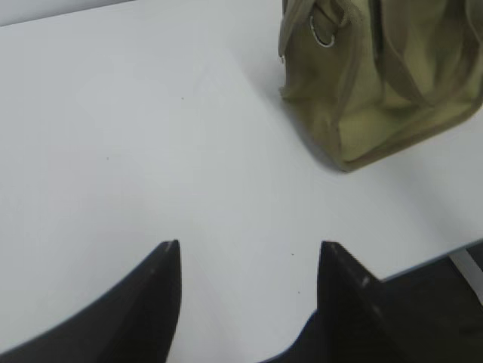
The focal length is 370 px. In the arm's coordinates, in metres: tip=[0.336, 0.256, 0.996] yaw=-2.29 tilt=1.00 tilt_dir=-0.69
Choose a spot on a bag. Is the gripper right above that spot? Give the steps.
Bag: at (377, 91)
Where the gripper would land: below the image
Error right in the image ≈ 0.127 m
Error up in the image ≈ 0.241 m
Image right, in the arm's axes = (cos(yaw), sin(yaw)) = (cos(-2.29), sin(-2.29)) = (-0.659, -0.752)
Image up, in the arm's axes = (-sin(yaw), cos(yaw)) = (0.752, -0.659)
Move = error right × image right + error up × image up = 0.127 × (-0.659, -0.752) + 0.241 × (0.752, -0.659) = (0.098, -0.254) m
New position = tip + move = (0.336, 0.256) + (0.098, -0.254) = (0.434, 0.002) m
Length of the move = √(0.098² + (-0.254)²) = 0.272 m
Lined up (within 0.02 m)? 0.272 ≥ 0.02, so no
